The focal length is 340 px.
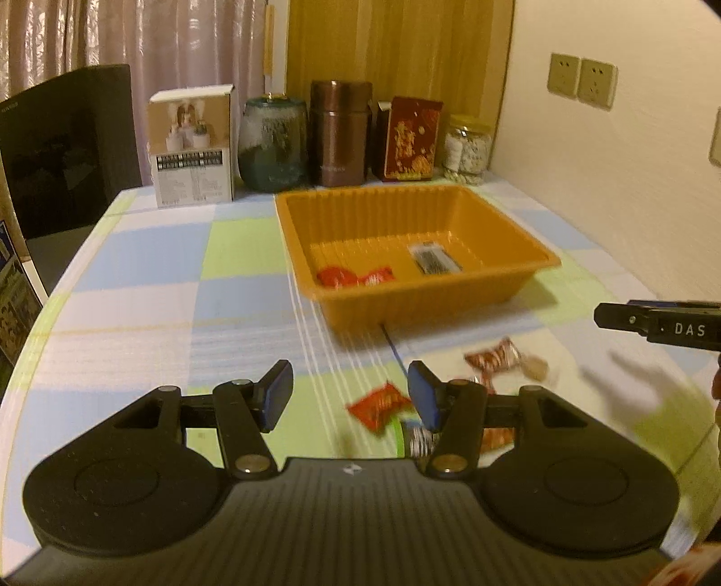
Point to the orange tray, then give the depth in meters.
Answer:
(532, 253), 0.337 meters

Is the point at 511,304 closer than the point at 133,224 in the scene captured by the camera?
Yes

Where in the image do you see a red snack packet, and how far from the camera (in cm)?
[381, 405], 22.2 cm

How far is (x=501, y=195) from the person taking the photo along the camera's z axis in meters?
0.63

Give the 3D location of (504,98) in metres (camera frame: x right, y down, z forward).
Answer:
(0.367, -0.449, 0.660)

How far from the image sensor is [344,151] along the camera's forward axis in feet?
1.81

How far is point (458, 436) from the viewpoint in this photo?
0.07 metres

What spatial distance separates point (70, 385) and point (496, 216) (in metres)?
0.50

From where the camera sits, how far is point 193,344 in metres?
0.27

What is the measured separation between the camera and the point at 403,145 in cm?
57.8

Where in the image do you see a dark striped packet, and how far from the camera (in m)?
(434, 258), 0.369 m

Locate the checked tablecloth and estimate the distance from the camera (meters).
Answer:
(135, 316), 0.289 meters

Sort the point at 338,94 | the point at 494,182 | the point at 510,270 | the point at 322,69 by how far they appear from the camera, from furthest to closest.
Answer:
the point at 494,182 > the point at 322,69 > the point at 338,94 > the point at 510,270

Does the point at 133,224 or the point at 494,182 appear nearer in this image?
the point at 133,224

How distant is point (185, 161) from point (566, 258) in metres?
0.61

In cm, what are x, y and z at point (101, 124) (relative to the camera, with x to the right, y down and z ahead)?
(-53.4, -34.4, 51.1)

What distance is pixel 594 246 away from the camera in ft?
1.61

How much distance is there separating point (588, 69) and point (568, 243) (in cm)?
34.4

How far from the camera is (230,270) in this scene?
1.198 ft

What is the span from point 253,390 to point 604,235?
25.09 inches

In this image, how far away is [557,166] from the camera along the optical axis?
563 mm

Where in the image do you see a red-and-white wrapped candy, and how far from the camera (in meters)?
[494,356], 0.265 meters
